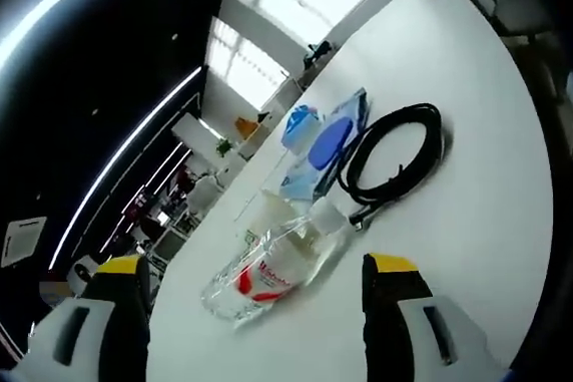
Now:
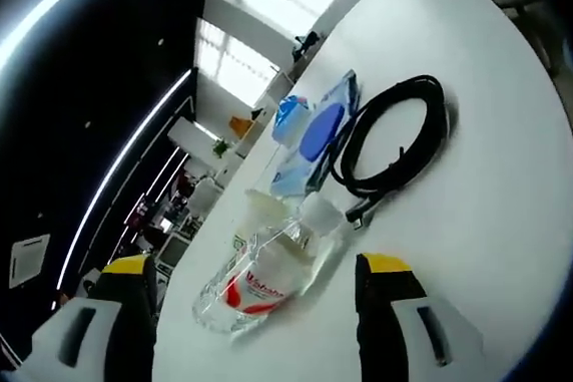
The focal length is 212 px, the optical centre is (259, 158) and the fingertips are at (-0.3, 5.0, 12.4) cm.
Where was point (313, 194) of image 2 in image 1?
[322, 199]
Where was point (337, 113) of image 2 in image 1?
[345, 127]
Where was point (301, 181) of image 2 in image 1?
[309, 187]
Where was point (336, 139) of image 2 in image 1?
[343, 151]
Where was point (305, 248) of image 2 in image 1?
[311, 245]
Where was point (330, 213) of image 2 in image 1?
[335, 216]
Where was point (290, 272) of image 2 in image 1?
[295, 265]
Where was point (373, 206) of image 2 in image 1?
[372, 212]
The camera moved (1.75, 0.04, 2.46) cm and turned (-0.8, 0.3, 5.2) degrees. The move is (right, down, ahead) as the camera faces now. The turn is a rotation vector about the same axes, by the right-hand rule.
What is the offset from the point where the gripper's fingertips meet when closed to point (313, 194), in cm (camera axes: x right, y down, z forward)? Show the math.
Match in image 1: (322, 199)
Lens distortion: too large to triangulate
Depth by eye: about 15.8 cm
Right of the camera = (x - centre x) * depth / focal length = (313 - 259) * 15.8 / 212 = 4.0 cm
Down from the camera = (y - centre y) * depth / focal length = (194 - 158) * 15.8 / 212 = 2.7 cm
Offset = (right, down, depth) - fingertips = (4.0, 2.7, 15.8) - (-0.3, 5.0, 12.4) = (4.3, -2.3, 3.4) cm
Between the fingers? no
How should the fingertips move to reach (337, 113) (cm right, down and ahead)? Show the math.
Match in image 1: (345, 127)
Lens distortion: small
With the camera's turn undone = (345, 127) rotated by (0.8, -0.3, -5.2) degrees = (341, 116)
Parallax in x = 341 - 337 = 4 px, too small to triangulate
Depth by eye: about 30.7 cm
Right of the camera: about 11.9 cm
Down from the camera: about -6.8 cm
Offset = (right, down, depth) - fingertips = (11.9, -6.8, 30.7) - (-0.3, 5.0, 12.4) = (12.2, -11.8, 18.3) cm
Between the fingers? no
